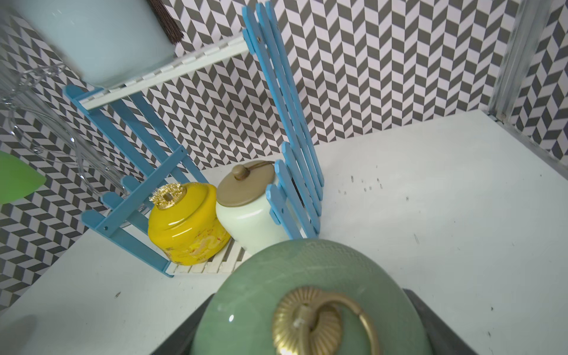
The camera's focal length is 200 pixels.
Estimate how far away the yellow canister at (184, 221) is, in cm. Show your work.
Physical span ~ 13.1 cm
Endpoints: (173, 183), (197, 263)
Apparent span = sqrt((197 - 173)**2 + (263 - 183)**2) = 84 px
Depth = focal length * physical span / apparent span = 200 * 13.1 / 84 = 31.2 cm
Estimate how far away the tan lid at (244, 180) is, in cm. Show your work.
Physical span ~ 6.0 cm
Endpoints: (241, 164), (250, 202)
Apparent span = sqrt((250 - 241)**2 + (202 - 164)**2) = 39 px
Depth = focal length * physical span / apparent span = 200 * 6.0 / 39 = 30.8 cm
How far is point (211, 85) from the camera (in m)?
0.494
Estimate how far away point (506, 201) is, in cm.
30.0
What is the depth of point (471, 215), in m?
0.301
